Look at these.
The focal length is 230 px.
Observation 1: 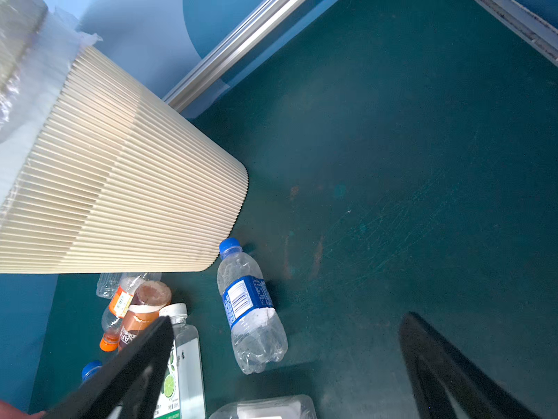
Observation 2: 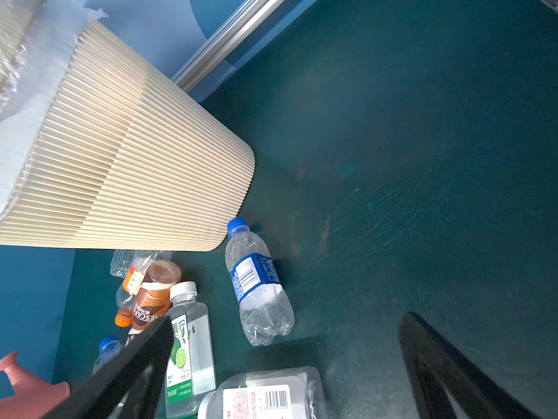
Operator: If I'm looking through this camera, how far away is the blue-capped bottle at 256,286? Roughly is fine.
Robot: 28 cm
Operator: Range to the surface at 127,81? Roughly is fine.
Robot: 22 cm
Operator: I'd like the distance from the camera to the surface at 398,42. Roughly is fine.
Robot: 30 cm
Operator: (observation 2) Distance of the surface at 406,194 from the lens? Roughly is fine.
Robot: 26 cm
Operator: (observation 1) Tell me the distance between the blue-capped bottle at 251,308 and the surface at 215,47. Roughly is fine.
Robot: 43 cm
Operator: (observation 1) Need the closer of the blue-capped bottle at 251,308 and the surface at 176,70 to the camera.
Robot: The blue-capped bottle at 251,308
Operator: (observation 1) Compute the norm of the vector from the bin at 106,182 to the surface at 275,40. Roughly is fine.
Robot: 39 cm
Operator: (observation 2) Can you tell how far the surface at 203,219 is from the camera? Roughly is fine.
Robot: 35 cm
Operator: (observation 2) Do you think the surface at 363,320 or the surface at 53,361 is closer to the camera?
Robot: The surface at 363,320
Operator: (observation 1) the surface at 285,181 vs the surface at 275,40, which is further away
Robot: The surface at 275,40
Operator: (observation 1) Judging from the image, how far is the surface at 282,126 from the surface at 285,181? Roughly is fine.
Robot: 10 cm
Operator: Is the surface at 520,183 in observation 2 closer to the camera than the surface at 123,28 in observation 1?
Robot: Yep
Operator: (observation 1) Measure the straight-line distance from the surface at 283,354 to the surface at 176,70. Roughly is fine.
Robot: 49 cm
